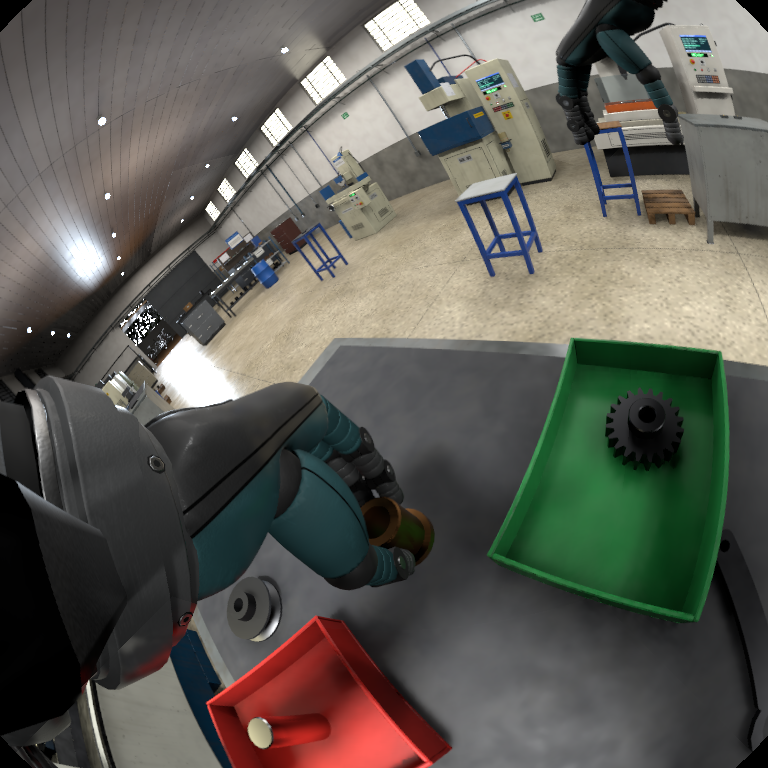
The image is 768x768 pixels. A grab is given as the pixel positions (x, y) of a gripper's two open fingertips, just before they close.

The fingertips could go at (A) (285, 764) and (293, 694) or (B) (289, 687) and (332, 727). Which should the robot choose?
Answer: A

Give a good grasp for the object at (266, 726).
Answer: [[281, 705], [296, 756]]

